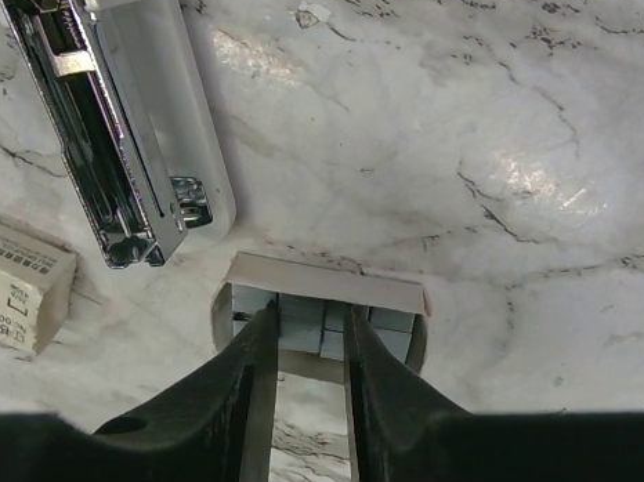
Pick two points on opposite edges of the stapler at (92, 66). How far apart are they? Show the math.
Physical span ≈ 3.5 cm
Endpoints: (38, 94), (184, 21)
Apparent span = sqrt((184 - 38)^2 + (94 - 21)^2) = 163 px
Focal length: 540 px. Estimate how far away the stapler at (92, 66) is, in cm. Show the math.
Depth = focal length * physical span / apparent span = 540 * 3.5 / 163 = 11.6 cm
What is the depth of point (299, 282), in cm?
14.9
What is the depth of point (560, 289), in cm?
14.6
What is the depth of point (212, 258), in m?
0.158
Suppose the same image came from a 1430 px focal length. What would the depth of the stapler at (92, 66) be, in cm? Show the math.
Depth = focal length * physical span / apparent span = 1430 * 3.5 / 163 = 30.7 cm
